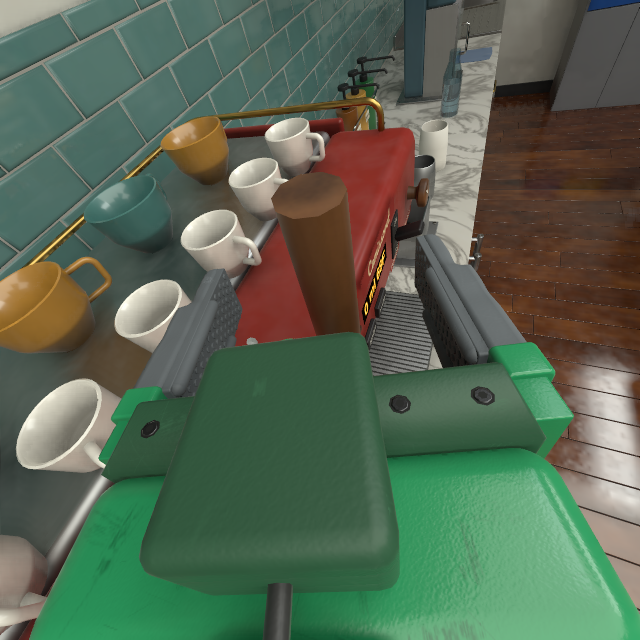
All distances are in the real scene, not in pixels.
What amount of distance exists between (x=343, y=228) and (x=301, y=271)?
2.6 centimetres

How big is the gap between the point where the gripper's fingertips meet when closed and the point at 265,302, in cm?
15.8

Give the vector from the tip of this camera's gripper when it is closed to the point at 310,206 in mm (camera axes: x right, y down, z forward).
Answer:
(-4, -16, -52)

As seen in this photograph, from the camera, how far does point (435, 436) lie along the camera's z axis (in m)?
0.061

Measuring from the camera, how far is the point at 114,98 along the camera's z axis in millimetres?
523

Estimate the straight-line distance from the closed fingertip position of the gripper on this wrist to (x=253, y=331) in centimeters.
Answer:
14.9

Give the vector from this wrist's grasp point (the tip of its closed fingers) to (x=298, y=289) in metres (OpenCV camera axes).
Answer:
(-0.023, -0.008, 0.148)

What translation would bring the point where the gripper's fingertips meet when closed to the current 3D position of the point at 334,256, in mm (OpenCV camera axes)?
(5, -2, -38)

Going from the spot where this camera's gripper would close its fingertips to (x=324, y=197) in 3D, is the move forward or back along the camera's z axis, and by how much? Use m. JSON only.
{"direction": "back", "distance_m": 0.051}

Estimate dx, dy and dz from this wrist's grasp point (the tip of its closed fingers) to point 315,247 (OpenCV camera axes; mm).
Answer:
(-2, -4, -45)

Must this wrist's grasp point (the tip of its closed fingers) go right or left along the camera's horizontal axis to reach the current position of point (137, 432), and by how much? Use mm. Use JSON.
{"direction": "left", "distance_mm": 46}

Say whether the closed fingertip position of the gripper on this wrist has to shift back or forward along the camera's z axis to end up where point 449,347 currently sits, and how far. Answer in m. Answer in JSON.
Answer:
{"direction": "back", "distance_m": 0.046}

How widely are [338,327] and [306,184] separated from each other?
7.3 centimetres

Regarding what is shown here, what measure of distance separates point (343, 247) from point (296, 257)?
0.019m

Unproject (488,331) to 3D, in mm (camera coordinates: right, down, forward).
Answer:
(51, 3, 90)

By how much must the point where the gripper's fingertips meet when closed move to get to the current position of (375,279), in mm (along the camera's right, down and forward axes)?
(65, -25, 202)

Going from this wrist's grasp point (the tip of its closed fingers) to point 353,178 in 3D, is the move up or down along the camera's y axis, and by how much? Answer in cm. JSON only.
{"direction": "up", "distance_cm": 16.4}

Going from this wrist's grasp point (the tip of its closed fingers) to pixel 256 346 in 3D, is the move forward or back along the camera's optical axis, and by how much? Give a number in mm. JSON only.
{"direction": "back", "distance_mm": 98}

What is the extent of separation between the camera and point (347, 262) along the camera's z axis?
4.96 inches

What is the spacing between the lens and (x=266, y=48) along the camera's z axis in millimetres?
855
